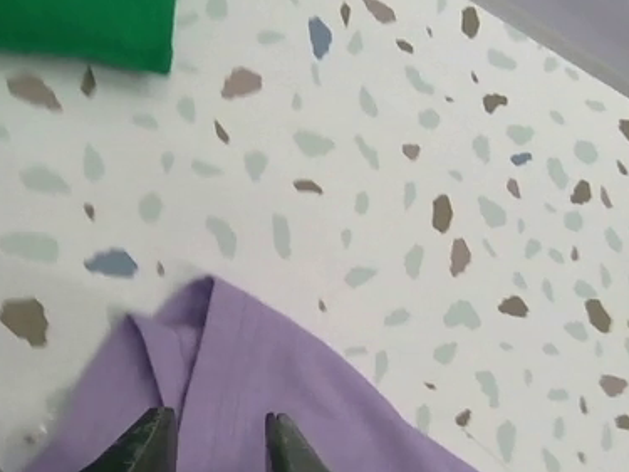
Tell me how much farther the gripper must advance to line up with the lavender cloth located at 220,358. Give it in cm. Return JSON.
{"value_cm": 7.4}
